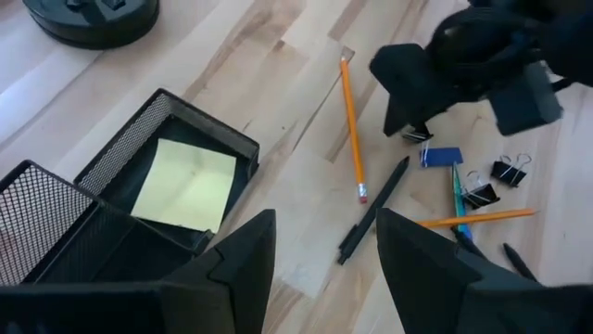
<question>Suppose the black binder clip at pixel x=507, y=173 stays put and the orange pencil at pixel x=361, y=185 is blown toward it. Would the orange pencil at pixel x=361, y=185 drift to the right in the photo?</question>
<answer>yes</answer>
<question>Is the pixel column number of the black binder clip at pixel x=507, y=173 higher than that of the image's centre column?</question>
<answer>yes</answer>
